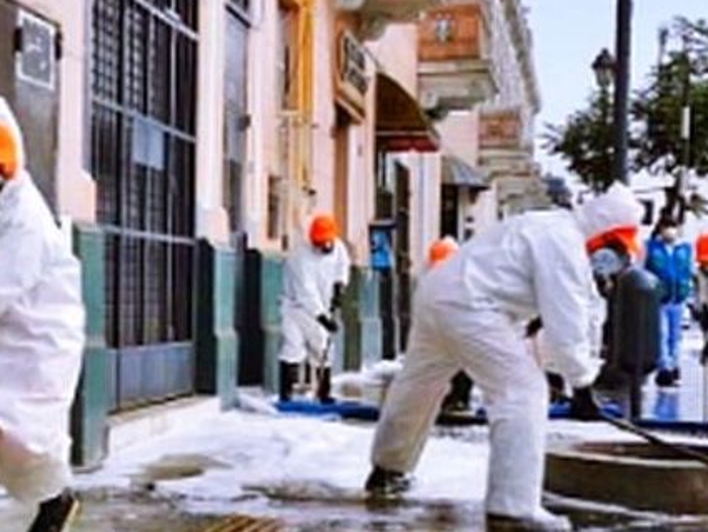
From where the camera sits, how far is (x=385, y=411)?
684cm

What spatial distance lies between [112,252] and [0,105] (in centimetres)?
385

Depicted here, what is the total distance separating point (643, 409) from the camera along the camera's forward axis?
41.1ft

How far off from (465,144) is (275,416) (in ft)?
76.2

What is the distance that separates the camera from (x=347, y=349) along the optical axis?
15649mm

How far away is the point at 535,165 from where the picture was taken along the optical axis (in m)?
46.6

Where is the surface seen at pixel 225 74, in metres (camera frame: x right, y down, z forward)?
(-1.06, -1.58, 11.16)

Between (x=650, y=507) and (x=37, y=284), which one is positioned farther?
(x=650, y=507)

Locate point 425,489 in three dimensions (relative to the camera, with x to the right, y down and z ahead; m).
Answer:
(0.37, 1.16, 7.12)

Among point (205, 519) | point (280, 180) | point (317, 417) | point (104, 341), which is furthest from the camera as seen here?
point (280, 180)

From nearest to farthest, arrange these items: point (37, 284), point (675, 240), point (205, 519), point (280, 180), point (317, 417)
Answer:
point (37, 284)
point (205, 519)
point (317, 417)
point (280, 180)
point (675, 240)

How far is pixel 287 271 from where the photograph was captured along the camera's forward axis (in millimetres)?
11827

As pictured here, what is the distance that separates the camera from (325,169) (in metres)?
14.8

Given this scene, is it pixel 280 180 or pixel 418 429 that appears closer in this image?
pixel 418 429

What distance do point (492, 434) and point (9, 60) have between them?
117 inches

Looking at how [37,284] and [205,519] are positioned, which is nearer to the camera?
[37,284]

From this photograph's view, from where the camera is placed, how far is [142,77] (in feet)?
30.3

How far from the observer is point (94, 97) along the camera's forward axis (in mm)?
8302

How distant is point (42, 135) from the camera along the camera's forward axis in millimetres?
7050

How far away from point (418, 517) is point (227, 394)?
14.2 ft

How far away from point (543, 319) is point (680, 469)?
120 cm

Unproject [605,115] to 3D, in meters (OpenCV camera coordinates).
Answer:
(5.58, -3.34, 30.85)

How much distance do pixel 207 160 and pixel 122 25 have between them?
6.32 feet
